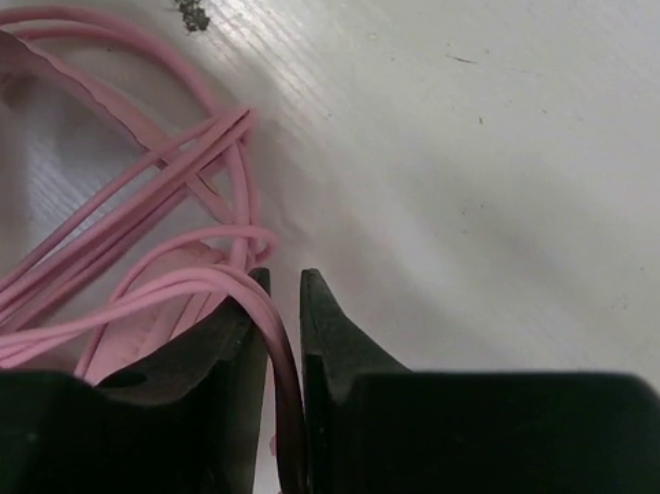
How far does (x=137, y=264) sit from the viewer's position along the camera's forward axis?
0.742 feet

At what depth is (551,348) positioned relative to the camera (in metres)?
0.235

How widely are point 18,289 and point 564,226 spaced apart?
0.232 metres

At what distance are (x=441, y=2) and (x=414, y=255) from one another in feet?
0.339

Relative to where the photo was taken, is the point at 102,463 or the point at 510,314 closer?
the point at 102,463

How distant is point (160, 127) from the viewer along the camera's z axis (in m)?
0.226

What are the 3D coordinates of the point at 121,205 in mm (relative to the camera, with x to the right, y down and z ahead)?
(-89, -17, 223)

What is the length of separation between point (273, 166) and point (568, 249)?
0.128m

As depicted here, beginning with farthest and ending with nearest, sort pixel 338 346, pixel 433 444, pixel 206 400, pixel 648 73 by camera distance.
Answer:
pixel 648 73
pixel 338 346
pixel 206 400
pixel 433 444

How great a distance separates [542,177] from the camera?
0.221 metres

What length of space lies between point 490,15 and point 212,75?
0.115 meters

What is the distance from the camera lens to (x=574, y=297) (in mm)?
230

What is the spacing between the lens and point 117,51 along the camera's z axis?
0.220 metres

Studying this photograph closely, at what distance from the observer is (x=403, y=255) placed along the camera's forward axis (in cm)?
23.1

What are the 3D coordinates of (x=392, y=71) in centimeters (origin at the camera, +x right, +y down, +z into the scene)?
(2.5, -7.1, 21.6)

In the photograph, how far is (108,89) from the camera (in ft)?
0.715

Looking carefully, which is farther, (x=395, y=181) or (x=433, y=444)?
(x=395, y=181)
